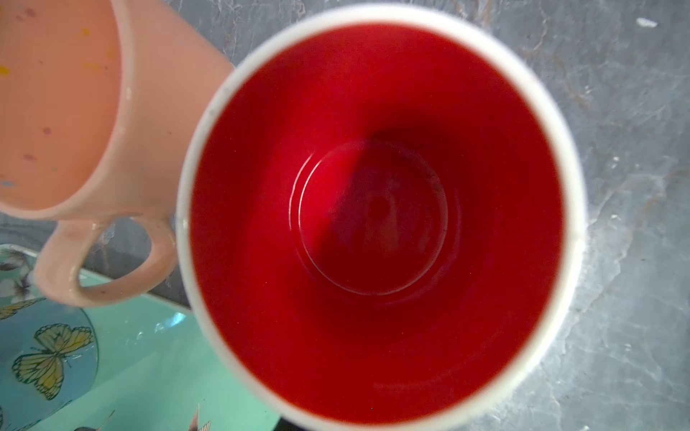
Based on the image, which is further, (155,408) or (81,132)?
(155,408)

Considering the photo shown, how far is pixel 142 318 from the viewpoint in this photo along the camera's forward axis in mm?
185

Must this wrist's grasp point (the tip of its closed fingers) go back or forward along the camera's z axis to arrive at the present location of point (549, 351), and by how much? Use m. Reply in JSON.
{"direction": "forward", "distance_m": 0.042}

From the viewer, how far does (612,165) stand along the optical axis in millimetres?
125

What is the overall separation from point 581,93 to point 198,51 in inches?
7.32

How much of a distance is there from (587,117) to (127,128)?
201mm

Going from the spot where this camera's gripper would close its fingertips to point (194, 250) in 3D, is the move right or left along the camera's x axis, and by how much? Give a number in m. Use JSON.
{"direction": "left", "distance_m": 0.034}

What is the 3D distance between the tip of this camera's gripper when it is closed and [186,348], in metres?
0.15

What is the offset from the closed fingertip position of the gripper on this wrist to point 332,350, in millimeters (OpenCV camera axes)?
(-2, -13, -19)

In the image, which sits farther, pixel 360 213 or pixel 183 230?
pixel 360 213

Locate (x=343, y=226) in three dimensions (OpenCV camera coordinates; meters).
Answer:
(0.000, 0.004, 0.124)

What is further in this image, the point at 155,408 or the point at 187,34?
the point at 155,408

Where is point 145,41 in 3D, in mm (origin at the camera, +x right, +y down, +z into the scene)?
(-60, -51, 73)

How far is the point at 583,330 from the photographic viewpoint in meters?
0.13

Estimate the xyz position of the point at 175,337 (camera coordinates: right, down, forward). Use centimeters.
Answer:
(-12.4, 8.2, 18.0)

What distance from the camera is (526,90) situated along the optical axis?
4.5cm

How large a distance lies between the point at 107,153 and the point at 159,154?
0.044 ft

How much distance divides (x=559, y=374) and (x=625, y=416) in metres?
0.04

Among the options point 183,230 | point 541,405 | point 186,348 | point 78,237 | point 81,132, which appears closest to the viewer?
point 183,230

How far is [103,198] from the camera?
0.258 ft

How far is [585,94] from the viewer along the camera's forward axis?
12.6cm

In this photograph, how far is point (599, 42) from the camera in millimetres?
123

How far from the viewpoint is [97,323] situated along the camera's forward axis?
0.19 meters

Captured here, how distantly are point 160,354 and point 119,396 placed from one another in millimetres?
55

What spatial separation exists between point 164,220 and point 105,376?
17.5cm

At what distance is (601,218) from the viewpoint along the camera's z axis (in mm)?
127

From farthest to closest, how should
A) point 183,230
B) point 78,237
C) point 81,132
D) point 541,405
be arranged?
1. point 541,405
2. point 81,132
3. point 78,237
4. point 183,230
